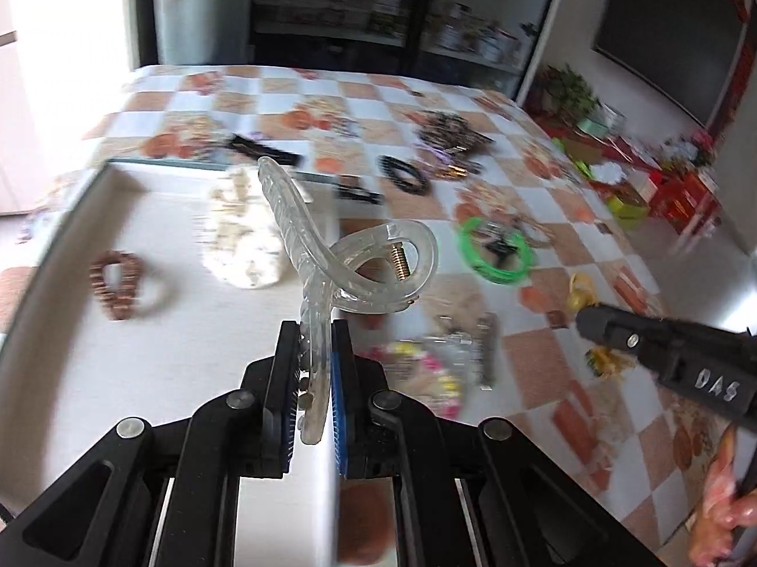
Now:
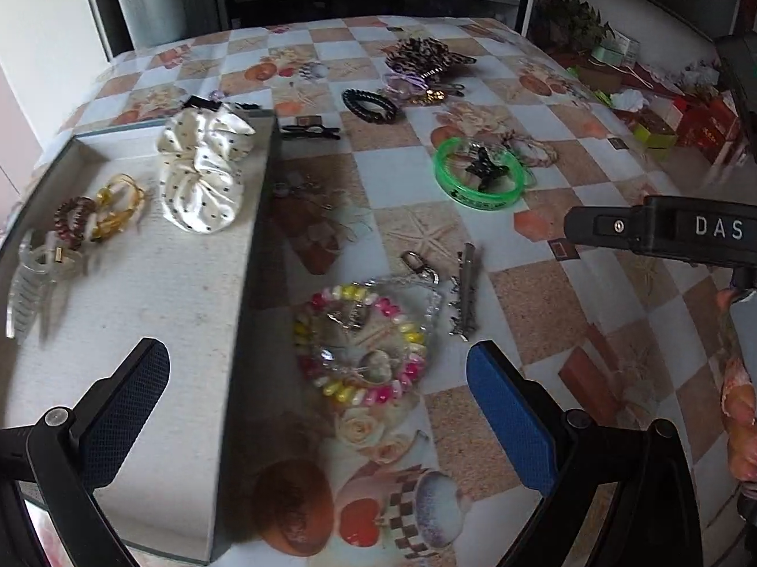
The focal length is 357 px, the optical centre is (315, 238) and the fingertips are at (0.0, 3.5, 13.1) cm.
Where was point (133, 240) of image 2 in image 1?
[183, 287]
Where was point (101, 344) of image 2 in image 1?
[168, 396]
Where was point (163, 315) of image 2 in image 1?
[231, 372]
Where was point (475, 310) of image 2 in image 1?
[492, 366]
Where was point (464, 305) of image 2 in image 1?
[485, 362]
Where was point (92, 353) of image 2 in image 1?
[156, 404]
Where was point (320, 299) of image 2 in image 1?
[377, 352]
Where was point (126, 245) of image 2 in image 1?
[178, 292]
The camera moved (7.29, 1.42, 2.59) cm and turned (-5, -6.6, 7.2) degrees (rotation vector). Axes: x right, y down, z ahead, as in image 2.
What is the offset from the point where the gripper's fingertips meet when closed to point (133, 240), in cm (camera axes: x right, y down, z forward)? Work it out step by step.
Match in image 1: (183, 287)
Lens distortion: too large to triangulate
Estimated depth ≈ 23.1 cm
Right of the camera ≈ -13.0 cm
Down from the camera ≈ 0.1 cm
From the fingertips = (right, down, depth) − fingertips = (-13.0, 0.1, 23.1) − (0.0, 3.5, 13.1) = (-13.0, -3.4, 10.0) cm
Between the fingers? no
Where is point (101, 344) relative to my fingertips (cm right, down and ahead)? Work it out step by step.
Match in image 1: (168, 396)
Lens distortion: too large to triangulate
Estimated depth ≈ 18.3 cm
Right of the camera ≈ -13.1 cm
Down from the camera ≈ 6.4 cm
From the fingertips = (right, down, depth) − fingertips = (-13.1, 6.4, 18.3) − (0.0, 3.5, 13.1) = (-13.1, 2.9, 5.2) cm
Between the fingers? no
